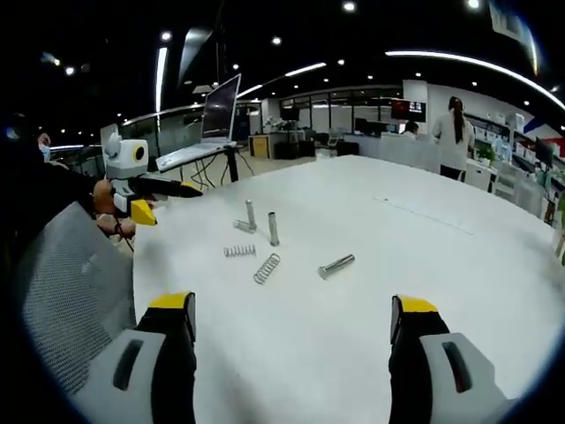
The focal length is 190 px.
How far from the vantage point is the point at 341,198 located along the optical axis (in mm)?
497

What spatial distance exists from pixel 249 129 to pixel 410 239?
6.21 metres

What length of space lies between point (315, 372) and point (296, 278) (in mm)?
134

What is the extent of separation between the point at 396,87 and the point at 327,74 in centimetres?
213.4

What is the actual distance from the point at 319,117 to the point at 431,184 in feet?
18.98

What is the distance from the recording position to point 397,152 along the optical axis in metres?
1.10

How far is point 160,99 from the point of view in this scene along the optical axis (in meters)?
3.52

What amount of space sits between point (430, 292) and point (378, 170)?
0.72 m

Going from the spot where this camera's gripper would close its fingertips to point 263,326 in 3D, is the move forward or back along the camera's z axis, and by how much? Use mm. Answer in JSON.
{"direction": "forward", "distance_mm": 55}

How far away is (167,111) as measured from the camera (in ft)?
13.64

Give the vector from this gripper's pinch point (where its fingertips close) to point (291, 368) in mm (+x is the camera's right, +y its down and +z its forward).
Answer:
(-2, 81, 7)

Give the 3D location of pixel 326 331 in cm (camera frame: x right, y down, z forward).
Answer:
(3.8, 12.2, 16.8)

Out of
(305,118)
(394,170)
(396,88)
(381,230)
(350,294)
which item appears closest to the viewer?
(350,294)

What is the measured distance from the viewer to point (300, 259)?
0.28 m

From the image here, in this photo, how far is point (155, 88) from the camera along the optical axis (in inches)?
118.58

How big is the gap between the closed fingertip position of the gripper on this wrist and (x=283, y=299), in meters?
0.10

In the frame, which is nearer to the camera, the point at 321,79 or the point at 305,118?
the point at 321,79

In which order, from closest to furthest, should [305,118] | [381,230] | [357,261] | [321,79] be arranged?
[357,261] → [381,230] → [321,79] → [305,118]

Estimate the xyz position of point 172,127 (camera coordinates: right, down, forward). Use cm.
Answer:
(-360.3, -271.5, 444.4)

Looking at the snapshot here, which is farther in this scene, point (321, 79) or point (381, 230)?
point (321, 79)

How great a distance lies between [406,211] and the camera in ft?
1.30

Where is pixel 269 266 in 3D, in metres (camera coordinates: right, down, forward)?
(-0.030, 0.075, 0.272)

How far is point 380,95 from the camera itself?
168.65 inches

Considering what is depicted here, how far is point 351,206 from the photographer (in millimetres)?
442

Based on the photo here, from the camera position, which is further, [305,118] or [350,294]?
[305,118]

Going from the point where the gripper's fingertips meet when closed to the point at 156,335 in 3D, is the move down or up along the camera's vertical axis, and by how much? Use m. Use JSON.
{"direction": "up", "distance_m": 0.023}

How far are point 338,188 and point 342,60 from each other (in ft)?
16.77
